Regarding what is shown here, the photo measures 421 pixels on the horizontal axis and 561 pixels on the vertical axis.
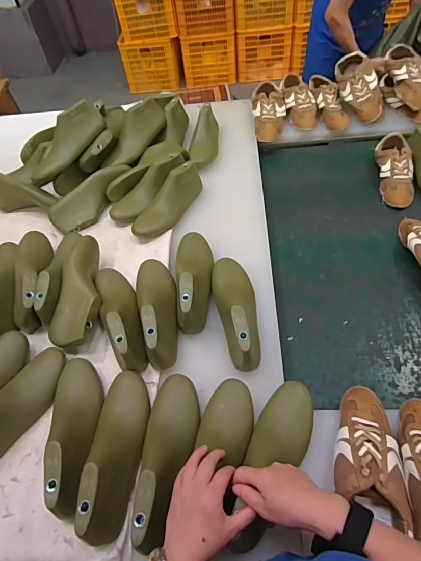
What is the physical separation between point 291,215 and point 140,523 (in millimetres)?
769

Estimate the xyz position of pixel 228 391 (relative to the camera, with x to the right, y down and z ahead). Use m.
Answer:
(0.029, 0.186, 0.616)

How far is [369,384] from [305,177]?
2.028ft

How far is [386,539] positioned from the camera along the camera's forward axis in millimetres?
385

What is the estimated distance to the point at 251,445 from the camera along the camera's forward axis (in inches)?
22.24

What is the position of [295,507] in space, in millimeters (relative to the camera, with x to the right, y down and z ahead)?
(98, 261, 424)

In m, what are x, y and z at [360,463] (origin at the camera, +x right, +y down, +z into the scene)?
(0.207, 0.253, 0.510)

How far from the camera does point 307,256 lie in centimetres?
89.5

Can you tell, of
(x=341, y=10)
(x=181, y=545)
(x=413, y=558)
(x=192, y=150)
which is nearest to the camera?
(x=413, y=558)

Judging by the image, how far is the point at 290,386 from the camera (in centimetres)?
62.8

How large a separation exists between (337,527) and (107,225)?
0.814 meters

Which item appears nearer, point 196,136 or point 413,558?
point 413,558

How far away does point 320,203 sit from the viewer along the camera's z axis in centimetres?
100.1

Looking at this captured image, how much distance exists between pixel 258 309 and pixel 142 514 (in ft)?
1.344

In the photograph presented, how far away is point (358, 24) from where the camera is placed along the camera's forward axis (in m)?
1.478

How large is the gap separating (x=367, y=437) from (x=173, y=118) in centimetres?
99.9

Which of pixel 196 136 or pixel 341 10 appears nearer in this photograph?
pixel 196 136

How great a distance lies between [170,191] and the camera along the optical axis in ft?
3.044

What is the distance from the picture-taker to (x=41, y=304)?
2.409ft

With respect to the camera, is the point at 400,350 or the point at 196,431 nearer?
the point at 196,431

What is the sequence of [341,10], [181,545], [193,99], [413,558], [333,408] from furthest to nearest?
[193,99] → [341,10] → [333,408] → [181,545] → [413,558]

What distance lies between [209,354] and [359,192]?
634 millimetres

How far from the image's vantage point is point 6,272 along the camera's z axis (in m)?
0.813
